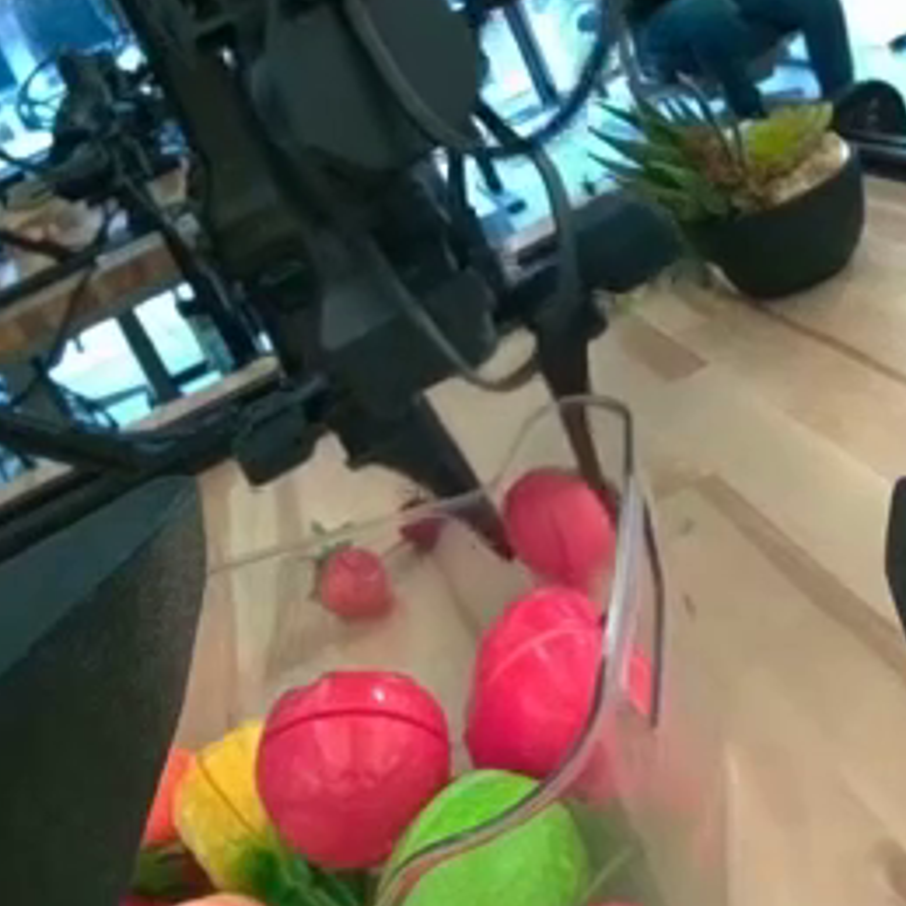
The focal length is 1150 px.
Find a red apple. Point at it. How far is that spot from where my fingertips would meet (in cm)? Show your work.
Where the fingertips would meet: pixel (580, 529), depth ≈ 10.9 cm
Red apple: pixel (355, 743), depth ≈ 30.8 cm
Ahead = object depth - fingertip depth = 30.8 - 10.9 = 19.9 cm
Right of the fingertips ≈ -4.1 cm
Down from the fingertips ≈ 9.2 cm
Distance = √(ahead² + right² + down²) = √(19.9² + (-4.1)² + 9.2²) = 22.3 cm
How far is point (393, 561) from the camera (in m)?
0.496
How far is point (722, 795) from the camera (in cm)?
32.0
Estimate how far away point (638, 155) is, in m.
0.623
